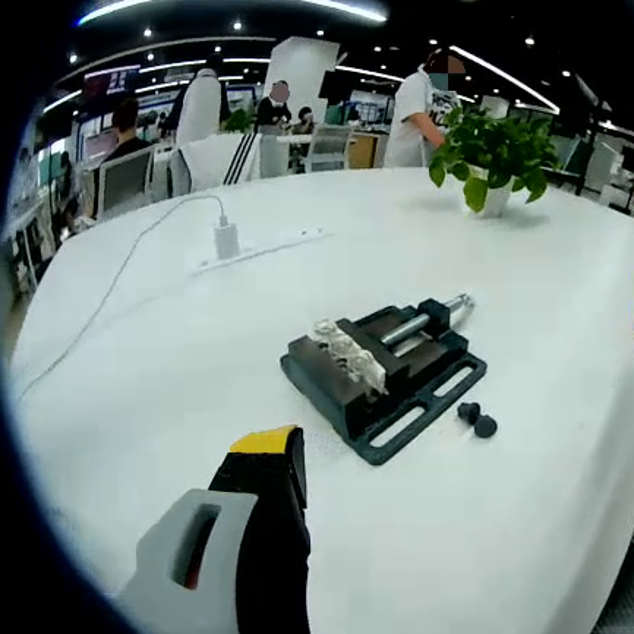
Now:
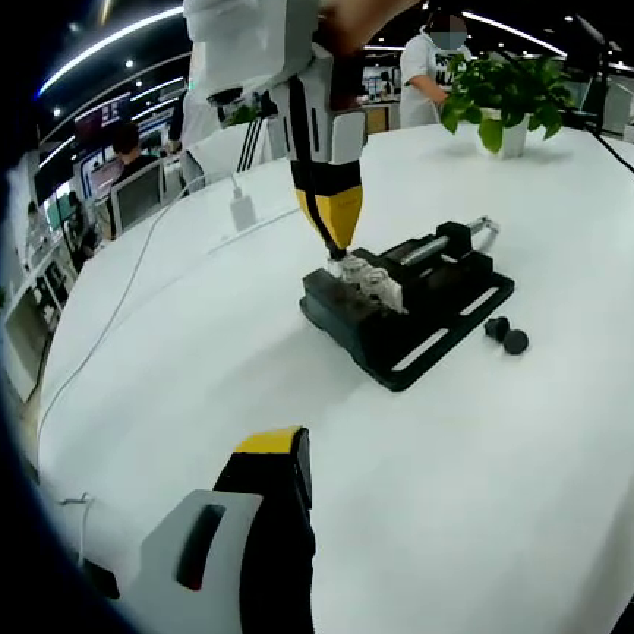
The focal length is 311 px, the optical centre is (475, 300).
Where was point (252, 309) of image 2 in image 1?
[231, 355]
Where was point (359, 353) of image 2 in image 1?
[342, 427]
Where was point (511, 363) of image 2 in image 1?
[480, 446]
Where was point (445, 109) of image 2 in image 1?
[435, 160]
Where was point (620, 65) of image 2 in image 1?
[608, 124]
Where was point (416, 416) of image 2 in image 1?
[393, 490]
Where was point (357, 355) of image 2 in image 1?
[340, 427]
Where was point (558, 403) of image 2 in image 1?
[520, 485]
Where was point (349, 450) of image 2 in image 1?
[331, 515]
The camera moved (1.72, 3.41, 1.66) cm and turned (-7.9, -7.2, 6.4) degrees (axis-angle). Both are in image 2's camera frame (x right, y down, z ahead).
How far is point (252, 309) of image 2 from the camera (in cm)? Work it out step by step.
In image 1: (231, 355)
Lens distortion: too large to triangulate
Depth ≈ 24.0 cm
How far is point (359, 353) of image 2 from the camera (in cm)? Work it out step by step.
In image 1: (342, 427)
Lens distortion: too large to triangulate
Depth ≈ 19.1 cm
